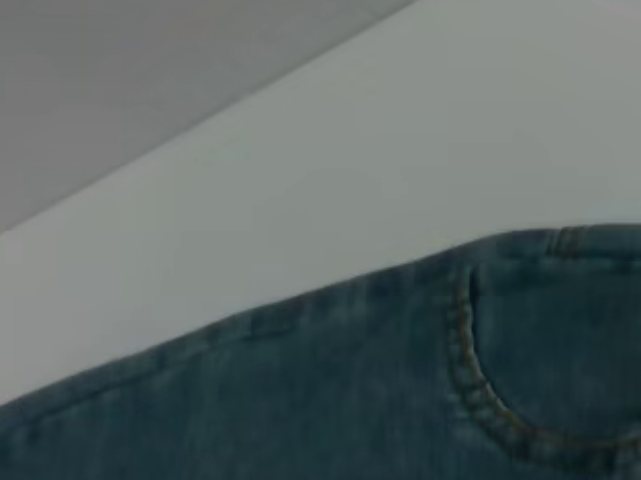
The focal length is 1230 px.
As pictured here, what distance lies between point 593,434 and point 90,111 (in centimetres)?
29.3

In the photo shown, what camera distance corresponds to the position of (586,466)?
0.337 meters

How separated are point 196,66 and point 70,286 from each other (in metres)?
0.119

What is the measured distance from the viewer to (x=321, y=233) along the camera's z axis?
47.1cm

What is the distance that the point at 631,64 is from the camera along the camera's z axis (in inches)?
16.07

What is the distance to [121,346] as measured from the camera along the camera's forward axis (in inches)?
20.48

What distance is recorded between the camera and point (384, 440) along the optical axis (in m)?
0.389

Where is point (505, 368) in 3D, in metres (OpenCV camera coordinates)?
(0.056, 0.039, 0.371)

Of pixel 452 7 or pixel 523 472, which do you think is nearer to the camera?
pixel 523 472

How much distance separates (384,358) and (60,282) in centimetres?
22.1

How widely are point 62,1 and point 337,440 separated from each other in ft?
0.674

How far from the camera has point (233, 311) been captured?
0.483 meters

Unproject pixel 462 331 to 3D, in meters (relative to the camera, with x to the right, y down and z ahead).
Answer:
(0.044, 0.029, 0.386)

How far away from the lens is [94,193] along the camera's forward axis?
1.944ft

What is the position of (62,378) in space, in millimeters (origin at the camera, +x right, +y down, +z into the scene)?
(-105, 57, 517)

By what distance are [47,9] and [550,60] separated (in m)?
0.196

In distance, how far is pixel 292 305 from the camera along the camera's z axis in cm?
45.0

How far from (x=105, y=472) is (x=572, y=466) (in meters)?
0.203

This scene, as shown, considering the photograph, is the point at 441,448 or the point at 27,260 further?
the point at 27,260

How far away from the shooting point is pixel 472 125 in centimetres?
44.5

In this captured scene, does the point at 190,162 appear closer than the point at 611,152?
No
